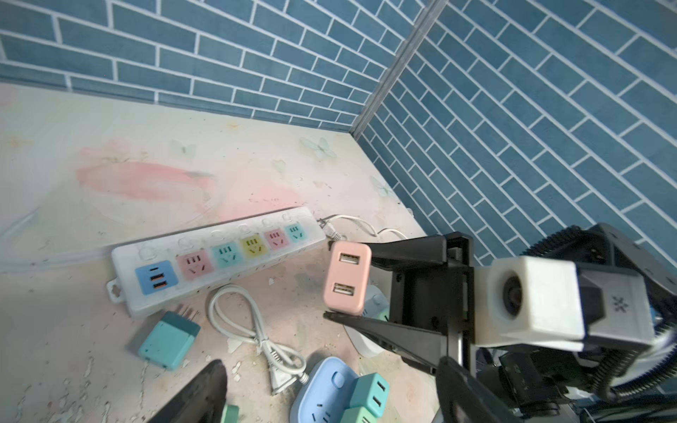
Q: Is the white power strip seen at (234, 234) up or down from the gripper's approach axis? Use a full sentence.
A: For pointing at the white power strip seen at (234, 234), the required vertical shift in the gripper's frame is down.
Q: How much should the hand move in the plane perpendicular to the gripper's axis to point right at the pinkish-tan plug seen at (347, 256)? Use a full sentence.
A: The end effector points straight at the pinkish-tan plug seen at (347, 256) after shifting 1.1 cm to the right and 0.4 cm up.
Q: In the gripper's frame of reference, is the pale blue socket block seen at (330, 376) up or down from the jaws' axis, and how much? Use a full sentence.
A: For the arm to point straight at the pale blue socket block seen at (330, 376), its up/down shift in the tool frame is 22.3 cm down.
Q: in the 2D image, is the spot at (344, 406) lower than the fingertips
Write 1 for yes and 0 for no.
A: 1.
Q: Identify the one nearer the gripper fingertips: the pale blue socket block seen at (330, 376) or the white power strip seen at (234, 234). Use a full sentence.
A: Of the white power strip seen at (234, 234) and the pale blue socket block seen at (330, 376), the fingertips are closer to the pale blue socket block.
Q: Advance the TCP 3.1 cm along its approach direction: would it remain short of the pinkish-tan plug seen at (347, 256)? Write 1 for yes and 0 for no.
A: 1
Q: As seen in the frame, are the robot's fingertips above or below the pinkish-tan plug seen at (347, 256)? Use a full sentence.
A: The robot's fingertips appear below the pinkish-tan plug seen at (347, 256) in the frame.
